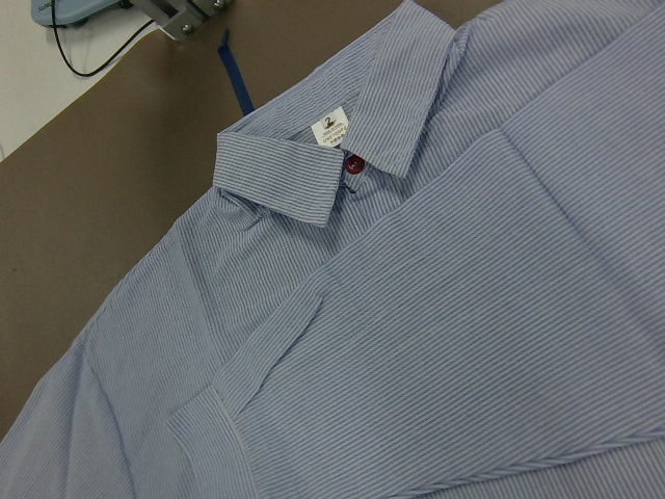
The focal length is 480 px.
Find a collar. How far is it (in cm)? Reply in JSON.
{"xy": [396, 61], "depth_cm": 30.8}
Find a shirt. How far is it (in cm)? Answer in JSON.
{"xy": [432, 322], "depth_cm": 28.2}
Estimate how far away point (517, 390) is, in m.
0.258
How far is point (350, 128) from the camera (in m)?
0.313
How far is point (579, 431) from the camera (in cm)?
24.2
